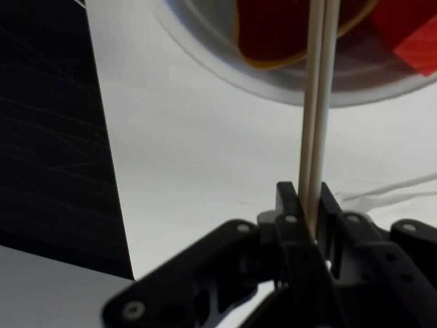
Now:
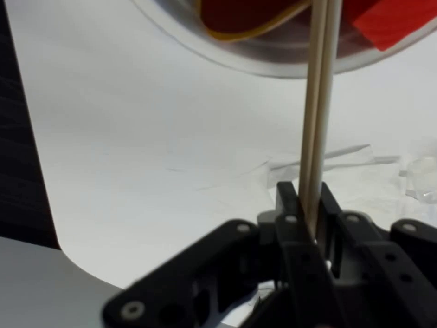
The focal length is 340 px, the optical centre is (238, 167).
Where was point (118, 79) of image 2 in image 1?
[190, 118]
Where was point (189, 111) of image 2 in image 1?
[257, 144]
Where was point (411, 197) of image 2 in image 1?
out of view
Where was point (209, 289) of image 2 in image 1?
on the gripper
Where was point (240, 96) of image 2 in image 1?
hidden
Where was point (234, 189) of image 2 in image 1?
hidden
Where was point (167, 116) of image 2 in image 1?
[236, 150]
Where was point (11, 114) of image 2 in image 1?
[92, 153]
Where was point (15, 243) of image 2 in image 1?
[93, 272]
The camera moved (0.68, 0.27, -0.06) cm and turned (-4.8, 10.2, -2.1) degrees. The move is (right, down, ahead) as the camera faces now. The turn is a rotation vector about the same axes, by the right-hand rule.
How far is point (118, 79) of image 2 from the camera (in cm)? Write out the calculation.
Same point in image 1: (190, 118)
Lens distortion: small
Corrected for the turn = (190, 118) rotated by (4.8, -10.2, 2.1) degrees = (127, 83)
Shift in x = 127 − 118 = 9 px, too small to triangulate
Depth ≈ 24.4 cm
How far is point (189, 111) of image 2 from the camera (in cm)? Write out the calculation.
Same point in image 1: (257, 144)
Lens distortion: small
Corrected for the turn = (257, 144) rotated by (4.8, -10.2, 2.1) degrees = (197, 114)
Shift in x = 197 − 189 = 8 px, too small to triangulate
Depth ≈ 26.0 cm
